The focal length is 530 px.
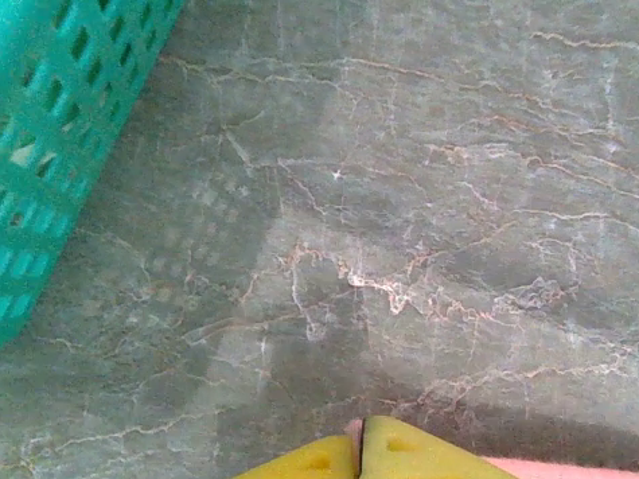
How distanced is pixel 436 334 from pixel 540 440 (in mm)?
43

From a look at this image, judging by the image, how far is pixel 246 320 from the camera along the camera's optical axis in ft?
0.495

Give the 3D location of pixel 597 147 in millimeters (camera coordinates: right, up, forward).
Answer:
(87, 29, 160)

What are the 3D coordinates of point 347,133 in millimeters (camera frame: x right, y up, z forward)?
(9, 32, 159)

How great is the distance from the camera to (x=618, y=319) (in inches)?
5.97

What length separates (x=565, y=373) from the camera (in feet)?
0.490

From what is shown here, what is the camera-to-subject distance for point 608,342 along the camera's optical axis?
15.1cm

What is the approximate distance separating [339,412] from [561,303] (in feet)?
0.239

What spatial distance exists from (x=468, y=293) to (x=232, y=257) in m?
0.070

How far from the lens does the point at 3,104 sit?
0.269 ft

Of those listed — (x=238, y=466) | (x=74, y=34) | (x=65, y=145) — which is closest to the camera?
(x=74, y=34)

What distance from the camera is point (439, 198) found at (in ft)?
0.514

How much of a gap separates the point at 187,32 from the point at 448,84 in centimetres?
8.1

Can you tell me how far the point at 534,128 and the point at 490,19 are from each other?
3.8 cm

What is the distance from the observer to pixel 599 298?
153 millimetres

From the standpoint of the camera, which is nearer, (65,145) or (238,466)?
(65,145)

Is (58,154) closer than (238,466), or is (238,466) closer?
(58,154)

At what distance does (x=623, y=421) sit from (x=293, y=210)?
115mm

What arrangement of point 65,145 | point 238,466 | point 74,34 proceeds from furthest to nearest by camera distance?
1. point 238,466
2. point 65,145
3. point 74,34

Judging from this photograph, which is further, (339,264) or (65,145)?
(339,264)

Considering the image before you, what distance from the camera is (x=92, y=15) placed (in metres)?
0.097

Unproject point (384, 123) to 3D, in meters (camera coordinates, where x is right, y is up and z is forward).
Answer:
(0.020, 0.035, 0.160)

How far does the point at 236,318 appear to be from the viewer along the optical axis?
15.1 centimetres
